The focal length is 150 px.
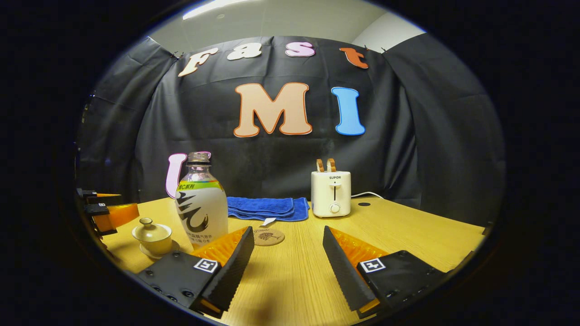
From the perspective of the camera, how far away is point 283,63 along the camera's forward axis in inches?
26.26

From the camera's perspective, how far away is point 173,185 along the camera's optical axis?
0.648m

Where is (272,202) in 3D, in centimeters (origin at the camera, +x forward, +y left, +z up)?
(58.7, 7.2, -16.9)

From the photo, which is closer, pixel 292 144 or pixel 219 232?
pixel 219 232

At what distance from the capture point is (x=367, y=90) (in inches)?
26.70

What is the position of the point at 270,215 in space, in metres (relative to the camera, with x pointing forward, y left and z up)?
(0.503, 0.070, -0.201)

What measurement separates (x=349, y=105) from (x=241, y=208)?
79.3 cm

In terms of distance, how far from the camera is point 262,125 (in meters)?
0.700

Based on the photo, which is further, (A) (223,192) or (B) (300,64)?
(B) (300,64)

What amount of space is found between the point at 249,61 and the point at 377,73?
0.851 metres

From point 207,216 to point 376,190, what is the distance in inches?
33.79

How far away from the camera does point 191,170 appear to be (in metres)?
0.144

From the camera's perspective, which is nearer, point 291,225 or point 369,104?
point 291,225

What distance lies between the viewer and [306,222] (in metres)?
0.458

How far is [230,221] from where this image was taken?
45.2 cm

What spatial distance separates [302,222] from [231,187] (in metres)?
0.473

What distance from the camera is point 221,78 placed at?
658mm

